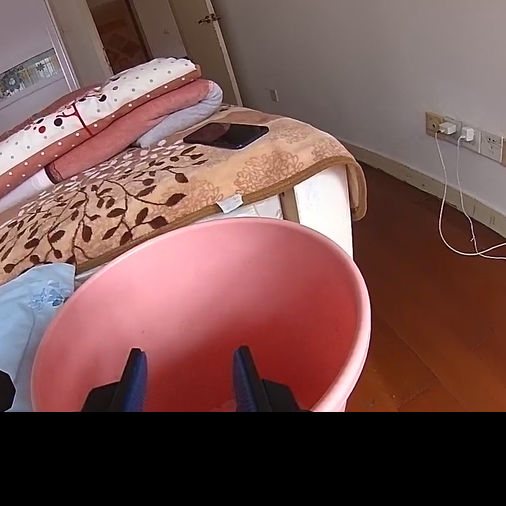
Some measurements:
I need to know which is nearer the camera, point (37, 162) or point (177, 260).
Point (177, 260)
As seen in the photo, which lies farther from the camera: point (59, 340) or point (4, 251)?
Point (4, 251)
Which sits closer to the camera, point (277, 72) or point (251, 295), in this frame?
Point (251, 295)
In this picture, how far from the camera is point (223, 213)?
0.465 metres
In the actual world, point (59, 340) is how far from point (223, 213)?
0.287 metres
